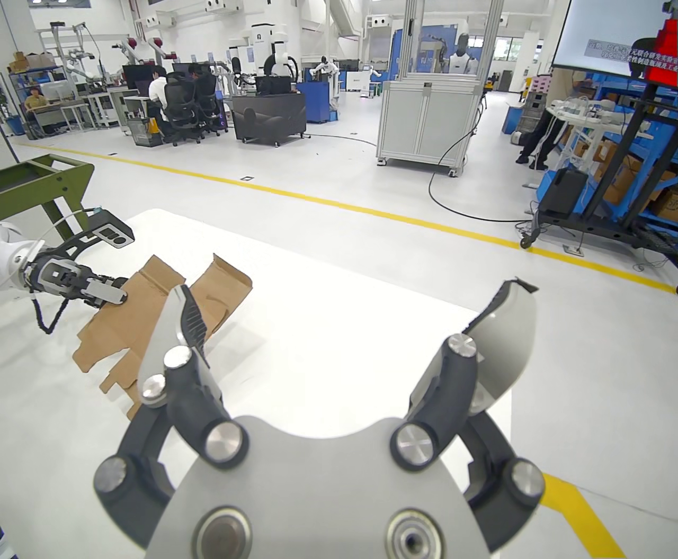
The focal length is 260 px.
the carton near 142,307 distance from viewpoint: 37 centimeters
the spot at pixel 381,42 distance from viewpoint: 539 centimeters
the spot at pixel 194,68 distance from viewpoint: 383 centimeters
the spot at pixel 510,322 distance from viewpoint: 8 centimeters
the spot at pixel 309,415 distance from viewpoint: 34 centimeters
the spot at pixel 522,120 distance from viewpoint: 409 centimeters
